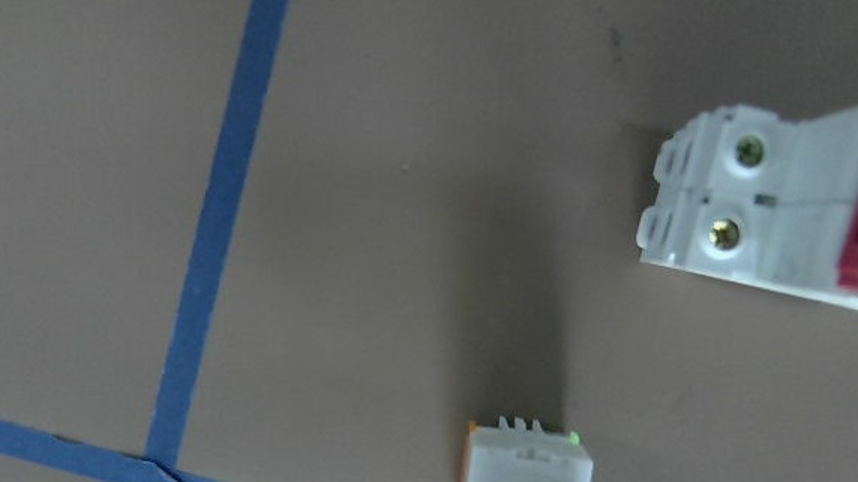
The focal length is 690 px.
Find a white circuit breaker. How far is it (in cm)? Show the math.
Position in the image: (770, 203)
Opposite edges: (769, 113), (769, 289)
Apparent size = 289 - 113 = 176 px
Real size ≈ 3.7 cm
Depth = focal length * real size / apparent size = 690 * 3.7 / 176 = 14.5 cm
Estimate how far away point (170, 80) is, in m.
0.186
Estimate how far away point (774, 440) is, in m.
0.200
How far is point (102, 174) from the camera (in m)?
0.190
